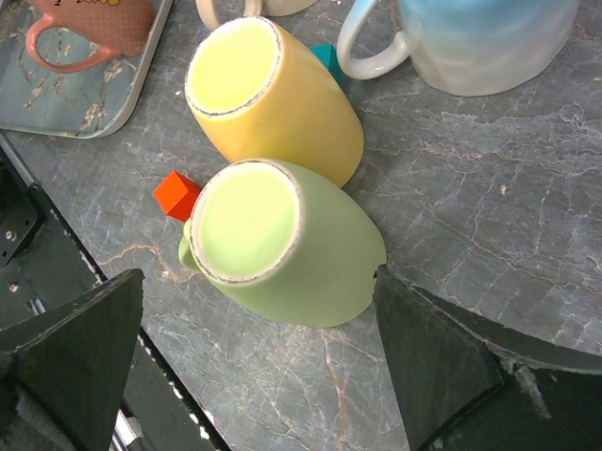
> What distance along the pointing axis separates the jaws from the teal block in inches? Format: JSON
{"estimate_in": 7.3}
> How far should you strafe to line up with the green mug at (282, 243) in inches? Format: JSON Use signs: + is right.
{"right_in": 0.4}
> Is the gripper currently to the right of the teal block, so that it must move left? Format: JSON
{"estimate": false}
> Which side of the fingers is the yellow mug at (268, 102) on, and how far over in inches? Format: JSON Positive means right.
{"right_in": 0.2}
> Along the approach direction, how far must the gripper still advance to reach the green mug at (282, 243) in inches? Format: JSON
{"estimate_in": 0.8}
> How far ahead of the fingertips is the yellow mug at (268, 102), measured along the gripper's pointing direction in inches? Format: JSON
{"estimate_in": 3.4}
